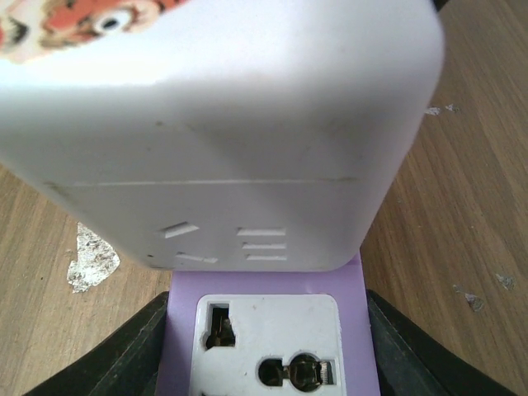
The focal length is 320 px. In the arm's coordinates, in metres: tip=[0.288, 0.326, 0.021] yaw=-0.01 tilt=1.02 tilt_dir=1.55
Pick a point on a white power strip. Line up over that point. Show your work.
White power strip: at (257, 342)
Where the gripper would land: (266, 310)
Gap right in the picture ≈ -0.003 m
Gap up in the picture ≈ -0.012 m
Picture right, in the arm's axes = (cos(yaw), sin(yaw)) = (cos(-0.01), sin(-0.01)) = (1.000, -0.010)
Picture up, in the arm's axes = (-sin(yaw), cos(yaw)) = (0.010, 1.000)
Move = gap right · picture right + gap up · picture up = -0.003 · (1.000, -0.010) + (-0.012) · (0.010, 1.000) = (-0.003, -0.012) m
New position = tip + move = (0.288, 0.326) + (-0.003, -0.012) = (0.285, 0.314) m
Length of the move = √((-0.003)² + (-0.012)²) = 0.012 m
Already lined up (within 0.02 m)? 0.012 < 0.02, so yes
